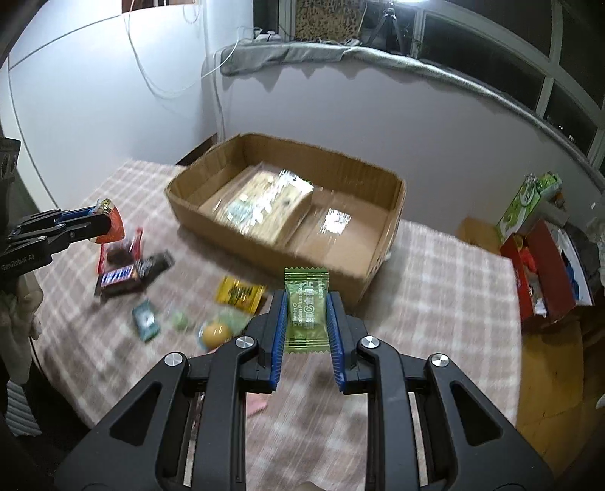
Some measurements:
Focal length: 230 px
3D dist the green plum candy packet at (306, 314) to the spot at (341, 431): 12.7 centimeters.
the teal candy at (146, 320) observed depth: 19.5 centimeters.
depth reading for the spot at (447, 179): 62.4 centimeters.
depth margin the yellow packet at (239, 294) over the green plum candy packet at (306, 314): 10.6 centimeters.
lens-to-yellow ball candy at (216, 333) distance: 18.6 centimeters.
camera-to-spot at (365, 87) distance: 52.3 centimeters.
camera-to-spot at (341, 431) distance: 14.2 centimeters.
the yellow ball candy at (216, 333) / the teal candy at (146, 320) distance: 8.9 centimeters.
